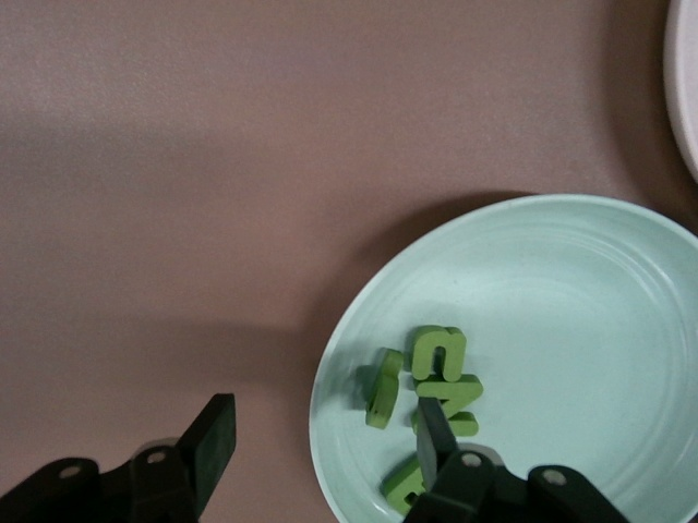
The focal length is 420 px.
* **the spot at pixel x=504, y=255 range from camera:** 7.2 inches
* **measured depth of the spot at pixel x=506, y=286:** 7.4 inches
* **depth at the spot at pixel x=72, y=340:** 7.4 inches
